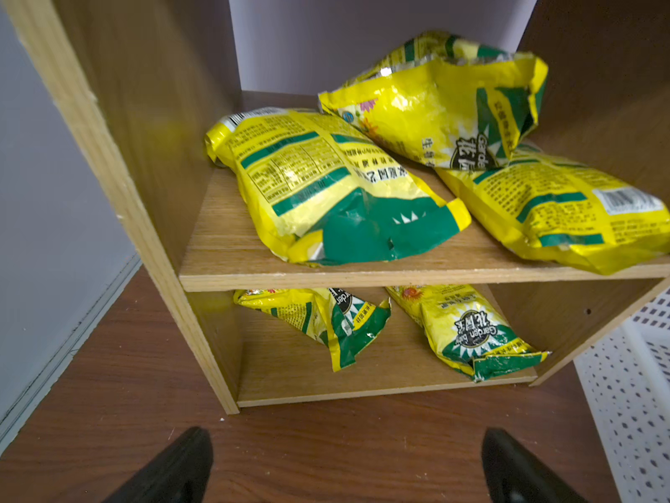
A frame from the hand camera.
depth reading for pixel (242,184): 6.0 inches
closer to camera (pixel (347,361) vs pixel (504,452)): pixel (504,452)
pixel (200,186) observed depth: 6.8 inches
camera distance difference pixel (479,398) vs pixel (391,480): 2.1 inches
pixel (470,352) distance from viewpoint: 10.0 inches
pixel (391,480) / pixel (200,186) distance: 10.0 inches
